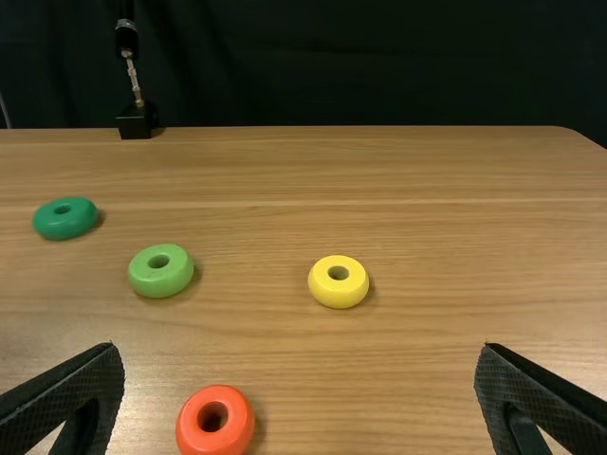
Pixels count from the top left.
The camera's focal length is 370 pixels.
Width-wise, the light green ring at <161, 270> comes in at 49 mm.
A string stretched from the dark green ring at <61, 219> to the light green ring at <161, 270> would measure 144 mm.
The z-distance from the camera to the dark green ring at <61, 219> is 359 mm.
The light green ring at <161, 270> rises 21 mm from the table.
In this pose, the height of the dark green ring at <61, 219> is 20 mm.
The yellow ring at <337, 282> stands 21 mm high.
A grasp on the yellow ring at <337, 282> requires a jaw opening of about 47 mm.
